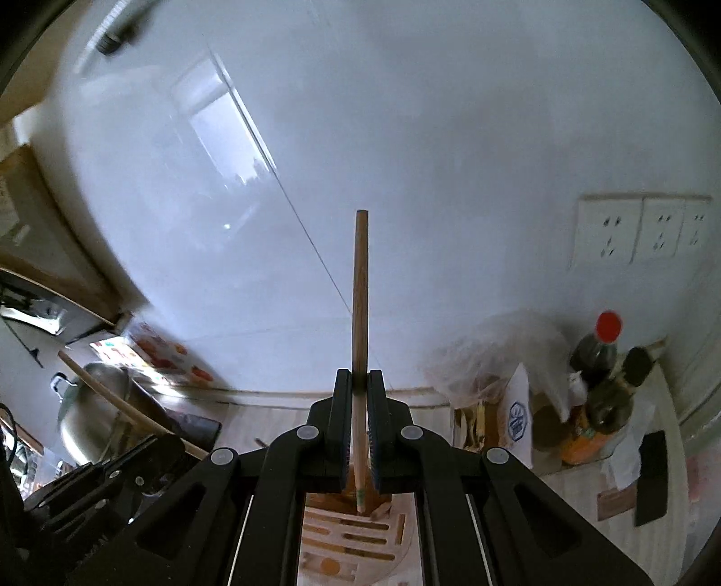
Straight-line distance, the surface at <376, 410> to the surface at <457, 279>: 22.6 cm.
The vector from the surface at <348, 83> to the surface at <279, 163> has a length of 9.3 cm.
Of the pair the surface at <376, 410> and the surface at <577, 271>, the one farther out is the surface at <577, 271>.
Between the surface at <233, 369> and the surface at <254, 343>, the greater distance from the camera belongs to the surface at <233, 369>.
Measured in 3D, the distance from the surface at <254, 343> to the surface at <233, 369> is 14.2 cm.
